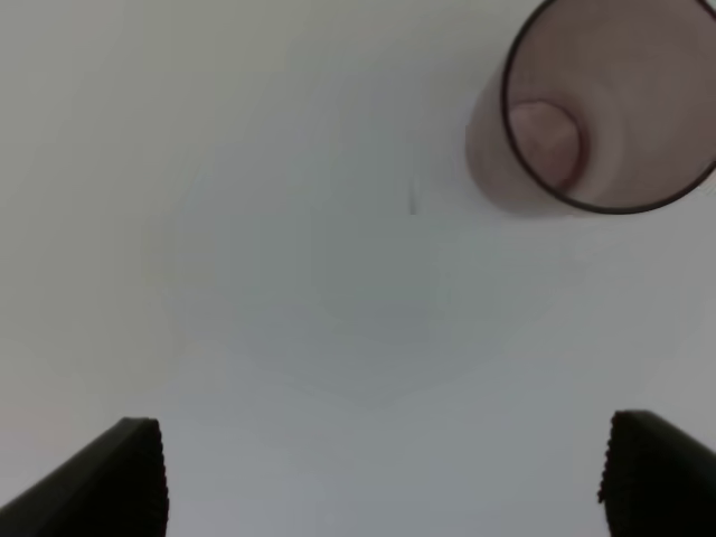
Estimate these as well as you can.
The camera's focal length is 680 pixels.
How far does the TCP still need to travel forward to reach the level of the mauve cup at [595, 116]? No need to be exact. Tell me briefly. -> About 18 centimetres, forward only.
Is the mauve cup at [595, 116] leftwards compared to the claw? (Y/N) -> N
